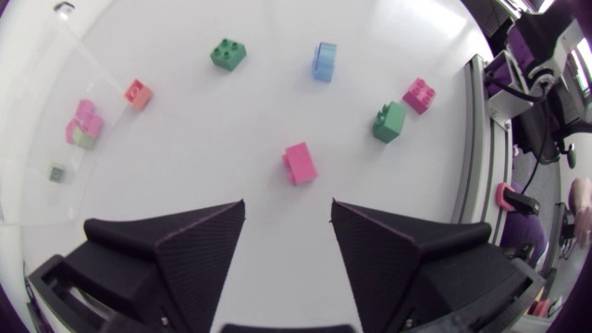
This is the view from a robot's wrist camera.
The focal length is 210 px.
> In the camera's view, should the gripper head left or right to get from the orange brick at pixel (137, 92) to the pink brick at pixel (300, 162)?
Right
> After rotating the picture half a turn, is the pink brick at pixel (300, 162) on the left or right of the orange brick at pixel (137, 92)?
Left
